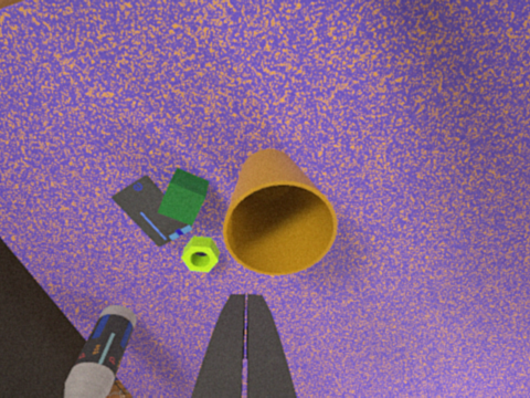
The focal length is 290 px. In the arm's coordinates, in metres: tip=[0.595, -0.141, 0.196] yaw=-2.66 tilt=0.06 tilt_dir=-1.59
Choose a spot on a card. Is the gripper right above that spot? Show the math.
Card: at (145, 211)
Going straight down, the gripper lands at: (244, 180)
Gap right in the image ≈ -0.116 m
Gap up in the image ≈ -0.069 m
Image right, in the arm's axes = (cos(yaw), sin(yaw)) = (cos(-2.66), sin(-2.66)) = (-0.886, -0.463)
Image up, in the arm's axes = (-sin(yaw), cos(yaw)) = (0.463, -0.886)
Move = gap right * image right + gap up * image up = -0.116 * (-0.886, -0.463) + (-0.069) * (0.463, -0.886) = (0.071, 0.115) m
New position = tip + move = (0.595, -0.141) + (0.071, 0.115) = (0.666, -0.026) m
Distance to move = sqrt(0.071^2 + 0.115^2) = 0.135 m
Lined up (within 0.02 m)? 0.135 >= 0.02, so no
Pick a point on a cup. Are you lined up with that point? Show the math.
Cup: at (277, 217)
Going straight down, the gripper lands at: (244, 180)
Gap right in the image ≈ 0.037 m
Gap up in the image ≈ -0.053 m
Image right, in the arm's axes = (cos(yaw), sin(yaw)) = (cos(-2.66), sin(-2.66)) = (-0.886, -0.463)
Image up, in the arm's axes = (-sin(yaw), cos(yaw)) = (0.463, -0.886)
Move = gap right * image right + gap up * image up = 0.037 * (-0.886, -0.463) + (-0.053) * (0.463, -0.886) = (-0.057, 0.030) m
New position = tip + move = (0.595, -0.141) + (-0.057, 0.030) = (0.538, -0.111) m
Distance to move = sqrt((-0.057)^2 + 0.030^2) = 0.064 m
Lined up (within 0.02 m)? 0.064 >= 0.02, so no
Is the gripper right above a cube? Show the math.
Cube: at (183, 197)
Going straight down, the gripper lands at: (244, 180)
Gap right in the image ≈ -0.060 m
Gap up in the image ≈ -0.029 m
Image right, in the arm's axes = (cos(yaw), sin(yaw)) = (cos(-2.66), sin(-2.66)) = (-0.886, -0.463)
Image up, in the arm's axes = (-sin(yaw), cos(yaw)) = (0.463, -0.886)
Move = gap right * image right + gap up * image up = -0.060 * (-0.886, -0.463) + (-0.029) * (0.463, -0.886) = (0.040, 0.053) m
New position = tip + move = (0.595, -0.141) + (0.040, 0.053) = (0.635, -0.088) m
Distance to move = sqrt(0.040^2 + 0.053^2) = 0.066 m
Lined up (within 0.02 m)? 0.066 >= 0.02, so no
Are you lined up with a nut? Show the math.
Nut: at (198, 260)
Going straight down, the gripper lands at: (244, 180)
Gap right in the image ≈ -0.057 m
Gap up in the image ≈ -0.136 m
Image right, in the arm's axes = (cos(yaw), sin(yaw)) = (cos(-2.66), sin(-2.66)) = (-0.886, -0.463)
Image up, in the arm's axes = (-sin(yaw), cos(yaw)) = (0.463, -0.886)
Move = gap right * image right + gap up * image up = -0.057 * (-0.886, -0.463) + (-0.136) * (0.463, -0.886) = (-0.012, 0.147) m
New position = tip + move = (0.595, -0.141) + (-0.012, 0.147) = (0.583, 0.006) m
Distance to move = sqrt((-0.012)^2 + 0.147^2) = 0.147 m
Lined up (within 0.02 m)? 0.147 >= 0.02, so no
